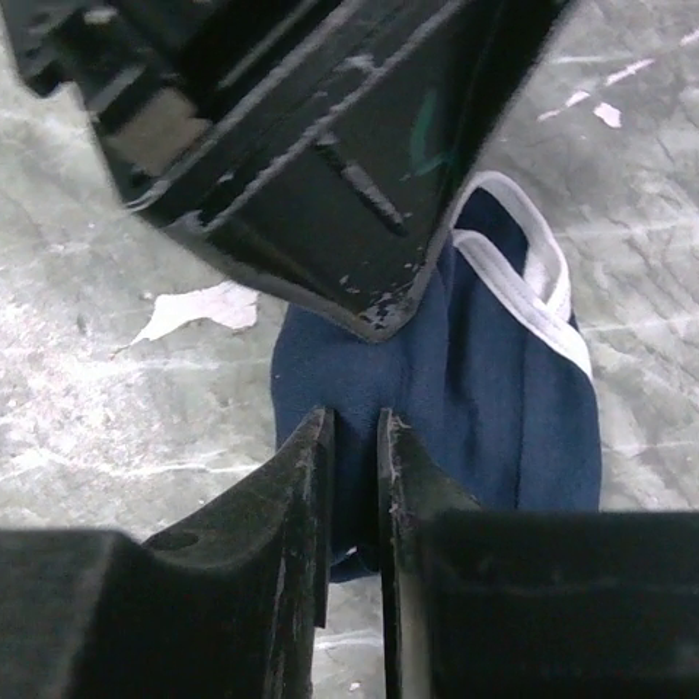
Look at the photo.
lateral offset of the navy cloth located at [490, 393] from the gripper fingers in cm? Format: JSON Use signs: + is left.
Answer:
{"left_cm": -3.3}
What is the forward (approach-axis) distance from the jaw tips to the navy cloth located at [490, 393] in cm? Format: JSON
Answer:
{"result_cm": 1.8}
